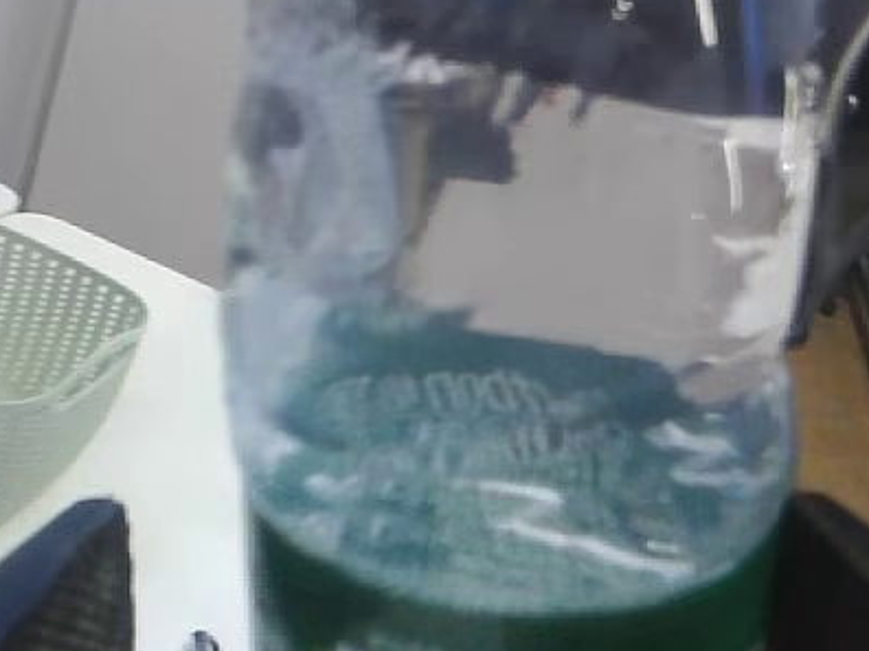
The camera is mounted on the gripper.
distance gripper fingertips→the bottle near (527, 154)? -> 53mm.
